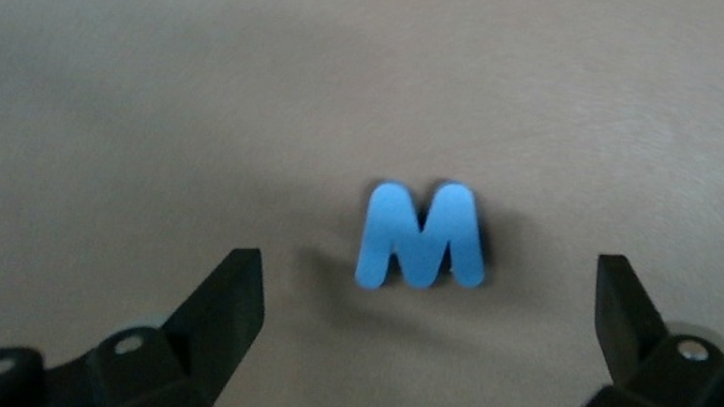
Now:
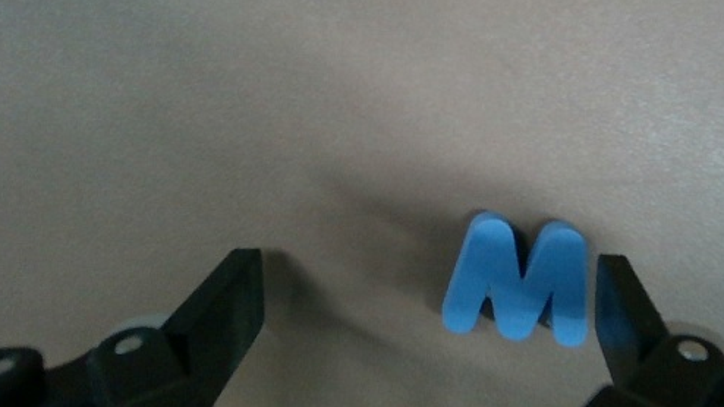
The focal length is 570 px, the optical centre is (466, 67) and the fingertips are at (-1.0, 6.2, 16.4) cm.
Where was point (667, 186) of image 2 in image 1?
[540, 138]
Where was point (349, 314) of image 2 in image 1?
[278, 286]
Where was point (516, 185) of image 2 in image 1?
[409, 154]
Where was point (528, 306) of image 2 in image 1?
[430, 257]
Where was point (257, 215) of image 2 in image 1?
[184, 212]
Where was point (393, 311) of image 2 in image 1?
[314, 278]
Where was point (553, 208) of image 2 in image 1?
[442, 169]
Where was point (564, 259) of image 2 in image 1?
[457, 212]
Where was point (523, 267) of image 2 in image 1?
[421, 223]
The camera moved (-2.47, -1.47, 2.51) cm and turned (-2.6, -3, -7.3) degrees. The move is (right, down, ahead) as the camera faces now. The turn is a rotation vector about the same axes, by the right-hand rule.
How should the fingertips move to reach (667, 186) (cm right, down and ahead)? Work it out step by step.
Match in image 1: (540, 138)
Lens distortion: small
Without the rotation = (540, 138) rotated by (2.6, 3, 7.3) degrees = (562, 123)
Disparity in x = 562 - 667 = -105 px
Pixels from centre = 562 - 466 = 96 px
Depth = (focal length * move right - pixels from centre * move ahead) / disparity = (570 * (-2.47) - 96 * 2.51) / (-105) = (-1407.9 - 240.96) / (-105) = -1648.86 / (-105) = 15.7 cm
Right of the camera = (x - centre x) * depth / focal length = (667 - 466) * 15.7 / 570 = 5.5 cm
Down from the camera = (y - centre y) * depth / focal length = (186 - 67) * 15.7 / 570 = 3.3 cm
Offset = (right, down, depth) - fingertips = (5.5, 3.3, 15.7) - (-1.0, 6.2, 16.4) = (6.5, -2.9, -0.7) cm
Between the fingers? no
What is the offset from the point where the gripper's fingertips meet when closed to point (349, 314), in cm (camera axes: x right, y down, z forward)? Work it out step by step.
Match in image 1: (278, 286)
Lens distortion: small
Without the rotation = (278, 286) rotated by (2.6, 3, 7.3) degrees = (289, 231)
Disparity in y = 231 - 314 = -83 px
Pixels from centre = 231 - 67 = 164 px
Depth = (focal length * move down - pixels from centre * move ahead) / disparity = (570 * (-1.47) - 164 * 2.51) / (-83) = (-837.9 - 411.64) / (-83) = -1249.54 / (-83) = 15.1 cm
Right of the camera = (x - centre x) * depth / focal length = (349 - 466) * 15.1 / 570 = -3.1 cm
Down from the camera = (y - centre y) * depth / focal length = (314 - 67) * 15.1 / 570 = 6.5 cm
Offset = (right, down, depth) - fingertips = (-3.1, 6.5, 15.1) - (-1.0, 6.2, 16.4) = (-2.1, 0.3, -1.3) cm
Between the fingers? maybe
